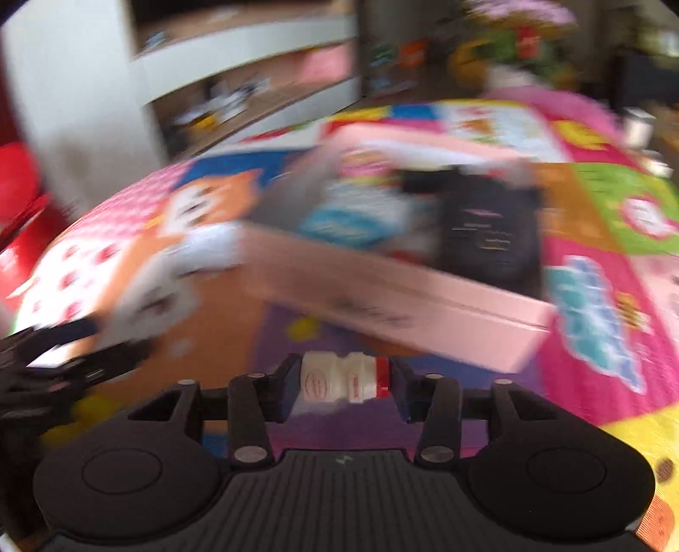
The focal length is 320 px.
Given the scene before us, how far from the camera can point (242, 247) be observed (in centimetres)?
20.2

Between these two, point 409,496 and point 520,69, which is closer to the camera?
point 409,496

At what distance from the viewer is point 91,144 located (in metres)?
0.739

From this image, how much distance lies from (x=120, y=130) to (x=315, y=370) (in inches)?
47.51

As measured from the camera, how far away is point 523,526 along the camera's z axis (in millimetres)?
34

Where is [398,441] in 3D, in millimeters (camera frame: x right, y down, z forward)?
(30, 87, 160)

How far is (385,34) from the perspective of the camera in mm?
2707

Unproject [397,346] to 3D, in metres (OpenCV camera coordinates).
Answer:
(0.034, 0.039, 0.200)

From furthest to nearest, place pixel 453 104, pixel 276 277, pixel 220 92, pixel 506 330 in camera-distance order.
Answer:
pixel 220 92
pixel 453 104
pixel 276 277
pixel 506 330

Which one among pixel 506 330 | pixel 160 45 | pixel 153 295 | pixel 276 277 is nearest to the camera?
pixel 506 330

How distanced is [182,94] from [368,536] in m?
1.750

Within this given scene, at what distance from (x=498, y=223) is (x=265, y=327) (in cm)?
16.6

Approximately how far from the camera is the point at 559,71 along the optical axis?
747 millimetres

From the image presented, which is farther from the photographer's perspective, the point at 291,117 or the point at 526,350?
the point at 291,117

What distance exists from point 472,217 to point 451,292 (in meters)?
0.042

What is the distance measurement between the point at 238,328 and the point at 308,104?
1.849m

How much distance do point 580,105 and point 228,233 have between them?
0.808 m

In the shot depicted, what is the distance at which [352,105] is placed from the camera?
6.896 feet

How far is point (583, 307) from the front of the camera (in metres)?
0.209

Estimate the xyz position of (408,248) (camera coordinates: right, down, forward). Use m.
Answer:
(0.043, -0.026, 0.210)

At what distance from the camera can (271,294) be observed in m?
0.226

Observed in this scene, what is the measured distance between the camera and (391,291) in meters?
0.170

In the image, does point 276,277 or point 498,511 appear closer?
point 498,511
